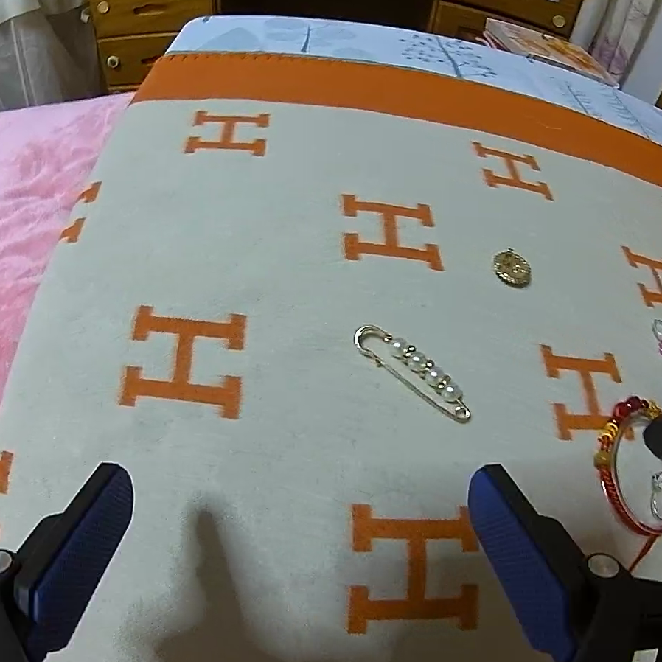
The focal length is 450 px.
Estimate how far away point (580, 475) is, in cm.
15.3
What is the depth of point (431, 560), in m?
0.14
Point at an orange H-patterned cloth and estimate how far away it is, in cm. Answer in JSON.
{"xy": [299, 624], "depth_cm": 12.8}
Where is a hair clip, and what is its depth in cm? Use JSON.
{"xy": [438, 381], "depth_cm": 17.2}
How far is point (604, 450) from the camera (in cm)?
15.7
